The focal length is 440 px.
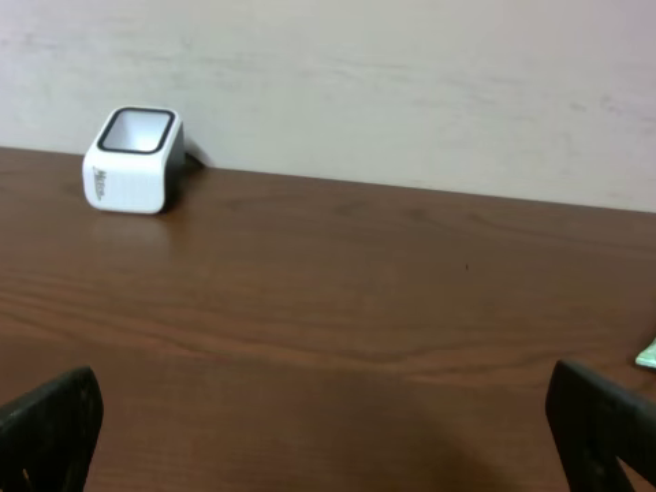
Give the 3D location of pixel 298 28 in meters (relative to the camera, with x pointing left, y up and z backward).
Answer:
(0.035, 0.260, -0.525)

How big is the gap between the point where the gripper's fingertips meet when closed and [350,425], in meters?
0.210

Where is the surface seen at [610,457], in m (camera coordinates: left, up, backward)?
(-0.052, -0.039, -0.082)

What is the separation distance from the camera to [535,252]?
1.632ft

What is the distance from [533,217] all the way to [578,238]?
0.193 ft

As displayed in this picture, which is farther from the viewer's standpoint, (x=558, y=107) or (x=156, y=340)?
(x=558, y=107)

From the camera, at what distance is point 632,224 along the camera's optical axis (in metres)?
0.586

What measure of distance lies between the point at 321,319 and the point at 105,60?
1.458ft

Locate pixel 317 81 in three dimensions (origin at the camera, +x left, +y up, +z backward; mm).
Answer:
(13, 207, -556)

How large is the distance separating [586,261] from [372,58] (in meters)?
0.340

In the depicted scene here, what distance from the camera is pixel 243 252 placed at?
17.48 inches

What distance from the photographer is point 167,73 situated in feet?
1.826

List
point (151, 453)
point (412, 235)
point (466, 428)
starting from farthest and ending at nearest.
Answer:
point (412, 235) > point (466, 428) > point (151, 453)

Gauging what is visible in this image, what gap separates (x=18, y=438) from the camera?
6.8 cm

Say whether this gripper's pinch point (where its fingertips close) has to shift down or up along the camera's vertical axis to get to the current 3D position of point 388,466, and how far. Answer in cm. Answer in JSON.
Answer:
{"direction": "down", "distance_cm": 9.7}

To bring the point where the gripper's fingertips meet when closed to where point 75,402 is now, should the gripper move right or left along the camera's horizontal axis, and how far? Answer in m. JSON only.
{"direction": "left", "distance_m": 0.045}

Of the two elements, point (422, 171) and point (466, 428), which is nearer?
point (466, 428)

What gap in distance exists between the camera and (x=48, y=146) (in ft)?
2.012

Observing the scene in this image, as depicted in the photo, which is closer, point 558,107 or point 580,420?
point 580,420

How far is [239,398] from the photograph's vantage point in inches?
11.69

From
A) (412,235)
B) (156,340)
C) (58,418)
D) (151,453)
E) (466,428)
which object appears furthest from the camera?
(412,235)

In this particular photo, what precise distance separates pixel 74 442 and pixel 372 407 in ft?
0.797

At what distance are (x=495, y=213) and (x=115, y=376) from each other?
47.3 centimetres

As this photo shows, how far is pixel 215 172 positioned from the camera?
23.67 inches

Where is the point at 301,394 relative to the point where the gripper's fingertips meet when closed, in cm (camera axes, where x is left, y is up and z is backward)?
(1.6, -6.8, -21.0)

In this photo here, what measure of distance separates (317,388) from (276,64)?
40.6 cm

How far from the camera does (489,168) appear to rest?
0.605m
